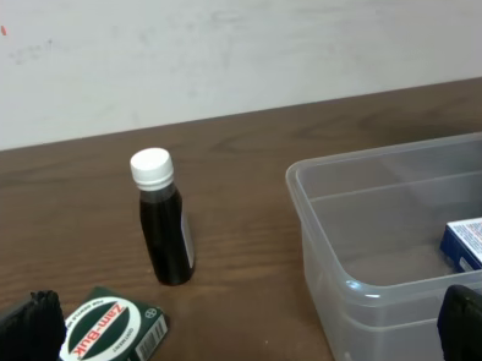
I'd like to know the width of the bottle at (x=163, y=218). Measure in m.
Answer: 0.033 m
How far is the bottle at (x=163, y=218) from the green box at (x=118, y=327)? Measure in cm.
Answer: 8.1 cm
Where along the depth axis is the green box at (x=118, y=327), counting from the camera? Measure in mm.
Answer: 269 mm
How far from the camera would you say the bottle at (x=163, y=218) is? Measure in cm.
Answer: 29.8 cm
